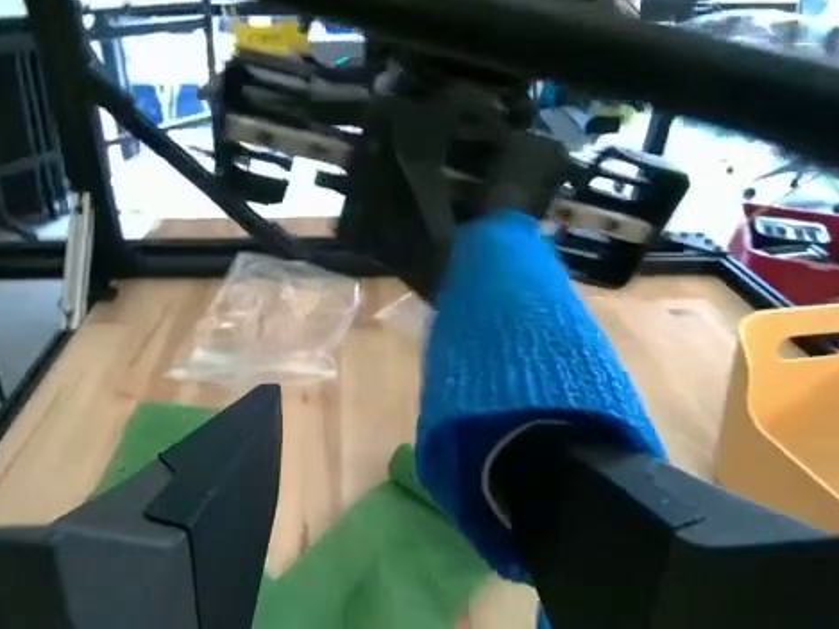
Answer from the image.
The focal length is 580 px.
Please give the horizontal and the vertical move that line up the jaws with the blue cloth near [523, 363]. Use millimeters.
Answer: 16 mm right and 19 mm up
